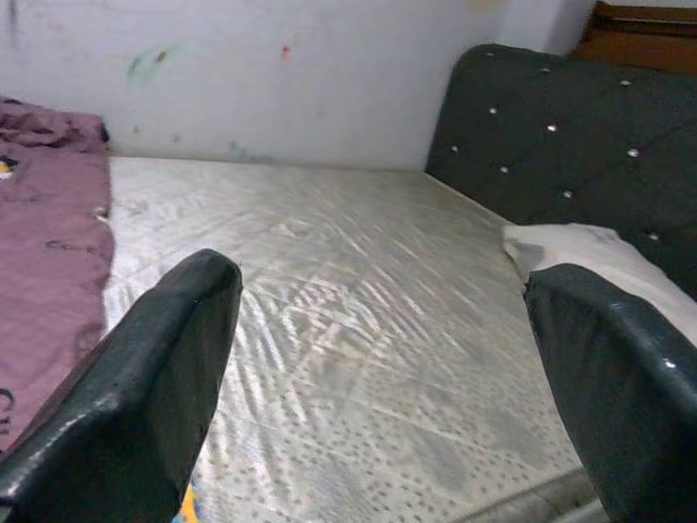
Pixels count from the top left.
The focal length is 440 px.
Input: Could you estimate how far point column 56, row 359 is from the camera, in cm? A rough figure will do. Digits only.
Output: 57
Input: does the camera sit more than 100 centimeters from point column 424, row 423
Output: No.
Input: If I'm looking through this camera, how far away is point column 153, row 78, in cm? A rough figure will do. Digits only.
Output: 133
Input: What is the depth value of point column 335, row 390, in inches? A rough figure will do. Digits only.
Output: 27
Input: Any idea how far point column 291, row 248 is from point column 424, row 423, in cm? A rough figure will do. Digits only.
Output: 53
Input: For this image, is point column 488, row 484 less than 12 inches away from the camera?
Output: No.
